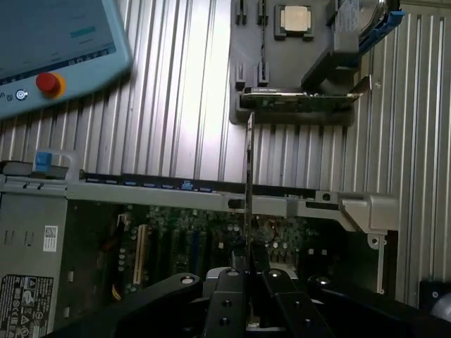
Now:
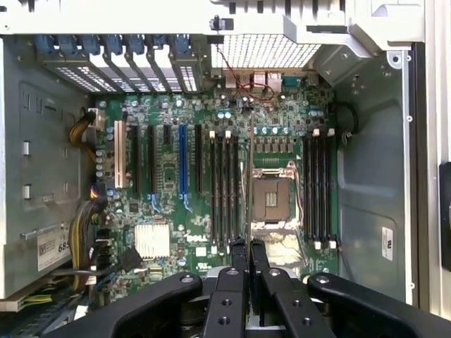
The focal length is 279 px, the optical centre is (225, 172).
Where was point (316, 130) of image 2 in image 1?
[311, 250]
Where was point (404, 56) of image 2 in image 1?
[381, 240]
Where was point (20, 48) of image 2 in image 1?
[77, 199]
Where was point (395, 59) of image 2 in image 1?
[374, 241]
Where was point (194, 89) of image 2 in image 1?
hidden
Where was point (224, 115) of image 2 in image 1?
[233, 228]
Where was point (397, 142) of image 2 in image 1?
hidden
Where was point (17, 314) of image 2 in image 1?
out of view
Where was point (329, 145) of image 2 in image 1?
[321, 262]
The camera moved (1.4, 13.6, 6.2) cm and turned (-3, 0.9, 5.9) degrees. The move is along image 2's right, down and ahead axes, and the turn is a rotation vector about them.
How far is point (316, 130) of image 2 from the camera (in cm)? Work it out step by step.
Same point in image 1: (311, 250)
Lens distortion: small
Corrected for the turn = (311, 250) rotated by (3, -0.9, -5.9) degrees = (312, 225)
Shift in y = 225 - 130 = 95 px
Pixels from centre = 225 - 172 = 53 px
Depth = (focal length × move down - pixels from centre × move ahead) / shift = (279 × 13.6 - 53 × 6.2) / 95 = (3794.4 - 328.6) / 95 = 3465.8 / 95 = 36.5 cm
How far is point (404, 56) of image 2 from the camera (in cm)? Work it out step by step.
Same point in image 1: (381, 240)
Lens distortion: small
Corrected for the turn = (381, 240) rotated by (3, -0.9, -5.9) degrees = (379, 208)
Shift in y = 208 - 56 = 152 px
Pixels from centre = 208 - 172 = 36 px
Depth = (focal length × move down - pixels from centre × move ahead) / shift = (279 × 13.6 - 36 × 6.2) / 152 = (3794.4 - 223.2) / 152 = 3571.2 / 152 = 23.5 cm
